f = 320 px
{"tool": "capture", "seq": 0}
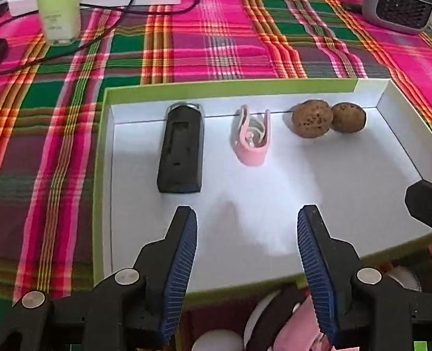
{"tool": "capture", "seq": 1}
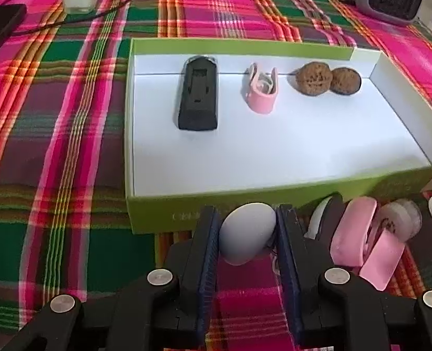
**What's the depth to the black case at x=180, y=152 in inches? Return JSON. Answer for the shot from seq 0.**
{"result_in": 7.9}

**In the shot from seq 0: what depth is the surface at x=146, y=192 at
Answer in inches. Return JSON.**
{"result_in": 8.1}

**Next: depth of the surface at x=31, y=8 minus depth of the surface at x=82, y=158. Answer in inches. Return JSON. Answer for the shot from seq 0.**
{"result_in": 5.0}

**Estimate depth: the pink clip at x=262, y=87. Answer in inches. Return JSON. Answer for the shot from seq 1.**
{"result_in": 9.5}

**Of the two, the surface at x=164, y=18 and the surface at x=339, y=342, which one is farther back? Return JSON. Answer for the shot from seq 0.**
{"result": "surface at x=164, y=18"}

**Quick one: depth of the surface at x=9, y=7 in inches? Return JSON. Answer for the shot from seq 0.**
{"result_in": 13.3}

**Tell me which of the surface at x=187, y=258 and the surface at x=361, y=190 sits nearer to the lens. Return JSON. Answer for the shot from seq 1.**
{"result": "surface at x=187, y=258"}

